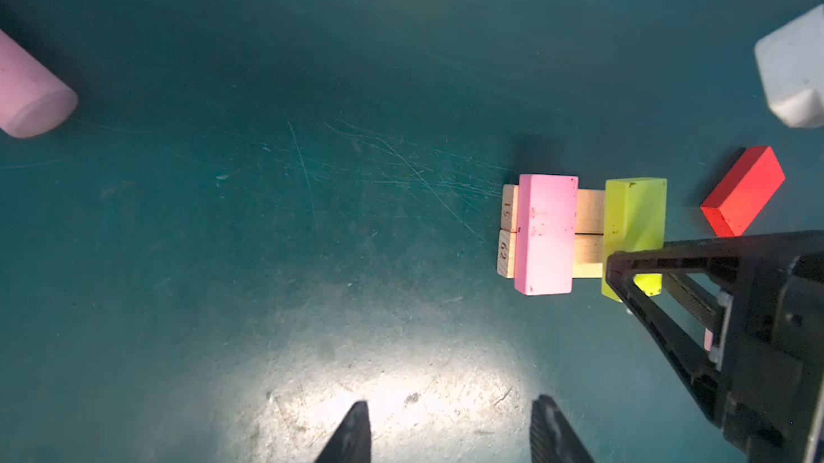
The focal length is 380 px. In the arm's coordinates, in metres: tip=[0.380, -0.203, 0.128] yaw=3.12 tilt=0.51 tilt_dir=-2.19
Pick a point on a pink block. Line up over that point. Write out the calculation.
Pink block: pixel (547, 235)
Spot straight below the gripper: (382, 282)
Error right in the image ≈ 0.083 m
Error up in the image ≈ 0.025 m
Image right, in the arm's axes = (cos(yaw), sin(yaw)) = (cos(3.12), sin(3.12)) = (-1.000, 0.022)
Image up, in the arm's axes = (-sin(yaw), cos(yaw)) = (-0.022, -1.000)
Move = error right * image right + error up * image up = 0.083 * (-1.000, 0.022) + 0.025 * (-0.022, -1.000) = (-0.084, -0.023) m
Goal = tip + move = (0.380, -0.203) + (-0.084, -0.023) = (0.296, -0.226) m
Length of the move = sqrt((-0.084)^2 + (-0.023)^2) = 0.087 m
Already lined up (within 0.02 m)? 0.087 >= 0.02, so no
